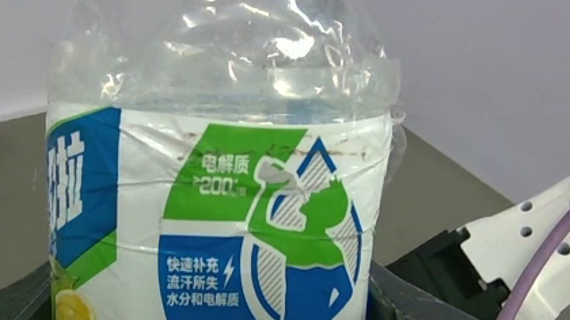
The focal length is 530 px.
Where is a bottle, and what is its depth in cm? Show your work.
Location: (224, 77)
Edge pixels: (49, 178), (383, 178)
Apparent span = 383 - 49 = 334 px
Physical span ≈ 5.6 cm
Distance from the camera = focal length · physical span / apparent span = 530 · 5.6 / 334 = 8.9 cm
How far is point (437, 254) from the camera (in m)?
0.345
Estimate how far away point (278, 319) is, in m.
0.085
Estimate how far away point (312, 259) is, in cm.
8.4
